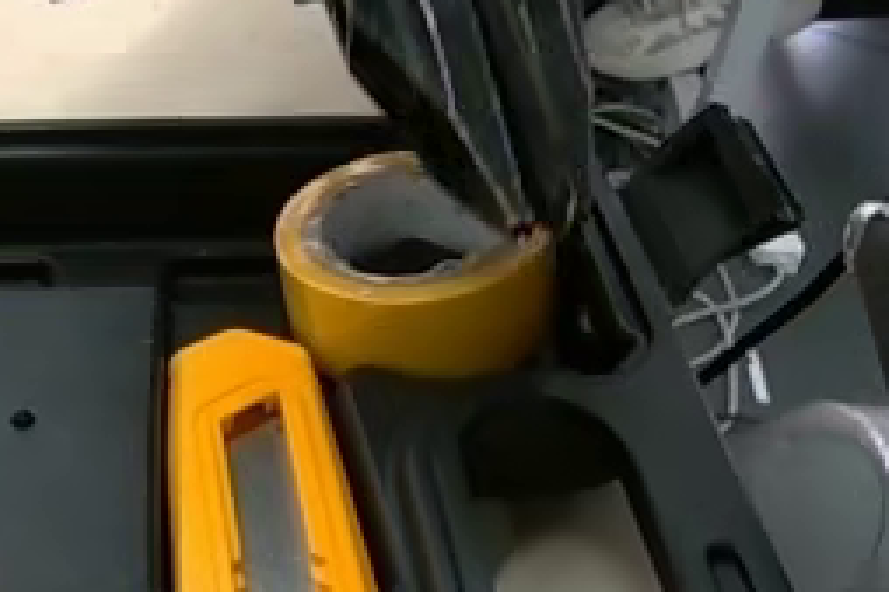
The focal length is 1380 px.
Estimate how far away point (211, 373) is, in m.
0.217
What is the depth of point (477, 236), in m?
0.224
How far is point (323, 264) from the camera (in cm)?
21.4
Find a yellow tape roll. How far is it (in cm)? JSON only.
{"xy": [400, 281], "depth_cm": 20.8}
